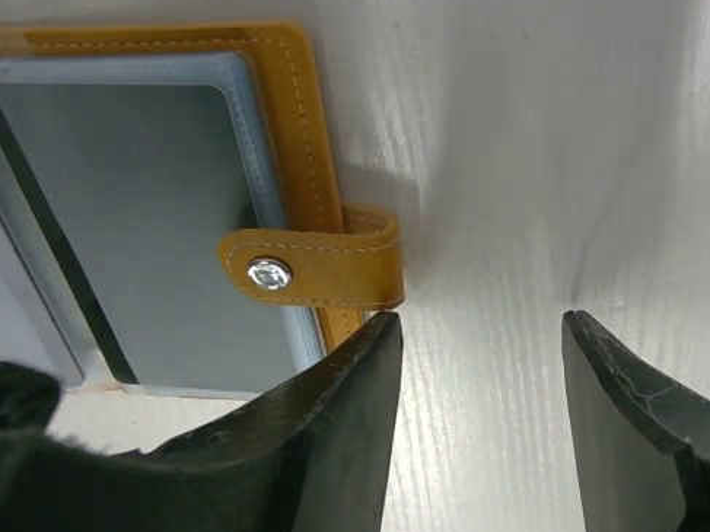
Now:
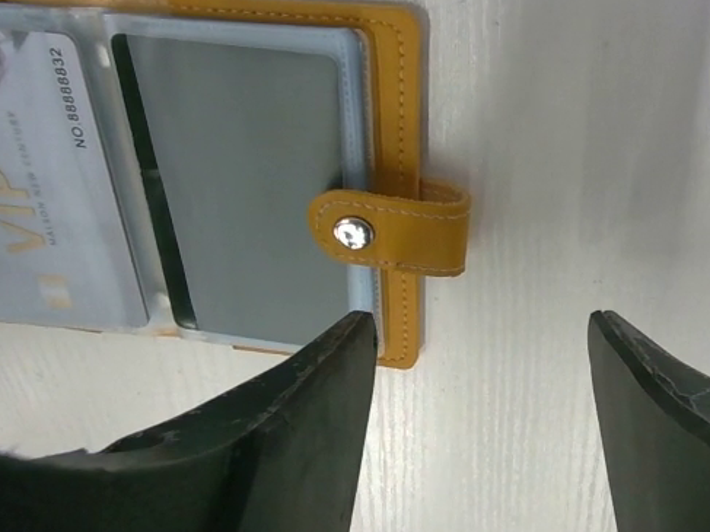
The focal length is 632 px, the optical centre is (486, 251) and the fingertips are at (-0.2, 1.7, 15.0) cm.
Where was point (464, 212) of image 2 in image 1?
[390, 240]
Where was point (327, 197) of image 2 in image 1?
[233, 239]
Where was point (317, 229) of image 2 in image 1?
[231, 273]
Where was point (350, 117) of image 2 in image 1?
[250, 149]
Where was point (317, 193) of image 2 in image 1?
[223, 235]
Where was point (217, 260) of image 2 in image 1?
[141, 312]
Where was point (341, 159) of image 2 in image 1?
[248, 196]
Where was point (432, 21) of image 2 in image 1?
[323, 31]
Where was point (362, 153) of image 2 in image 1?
[270, 187]
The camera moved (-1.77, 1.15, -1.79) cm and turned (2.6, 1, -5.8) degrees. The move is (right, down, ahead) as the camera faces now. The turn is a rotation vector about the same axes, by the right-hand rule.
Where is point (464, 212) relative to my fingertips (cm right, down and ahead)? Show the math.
Match in image 1: (390, 240)
Lens distortion: small
Corrected for the turn = (390, 240) rotated by (-2.6, -1, 5.8) degrees = (379, 258)
Shift in x = 379 − 464 = -85 px
Pixels from centre = 379 − 486 = -107 px
Depth = (focal length × move right − pixels from centre × move ahead) / shift = (632 × (-1.77) − (-107) × (-1.79)) / (-85) = (-1118.64 − 191.53) / (-85) = -1310.17 / (-85) = 15.4 cm
Right of the camera = (x − centre x) × depth / focal length = (464 − 486) × 15.4 / 632 = -0.5 cm
Down from the camera = (y − centre y) × depth / focal length = (212 − 251) × 15.4 / 632 = -1.0 cm
Offset = (right, down, depth) − fingertips = (-0.5, -1.0, 15.4) − (-0.2, 1.7, 15.0) = (-0.3, -2.7, 0.4) cm
Is that point where the fingertips would close? no
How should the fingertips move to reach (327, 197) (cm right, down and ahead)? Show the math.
Match in image 1: (233, 239)
Lens distortion: small
Corrected for the turn = (233, 239) rotated by (-2.6, -1, 5.8) degrees = (221, 241)
Shift in x = 221 − 327 = -106 px
Pixels from centre = 221 − 486 = -265 px
Depth = (focal length × move right − pixels from centre × move ahead) / shift = (632 × (-1.77) − (-265) × (-1.79)) / (-106) = (-1118.64 − 474.35) / (-106) = -1592.99 / (-106) = 15.0 cm
Right of the camera = (x − centre x) × depth / focal length = (327 − 486) × 15.0 / 632 = -3.8 cm
Down from the camera = (y − centre y) × depth / focal length = (197 − 251) × 15.0 / 632 = -1.3 cm
Offset = (right, down, depth) − fingertips = (-3.8, -1.3, 15.0) − (-0.2, 1.7, 15.0) = (-3.6, -3.0, 0.0) cm
Is that point where the fingertips would close? no
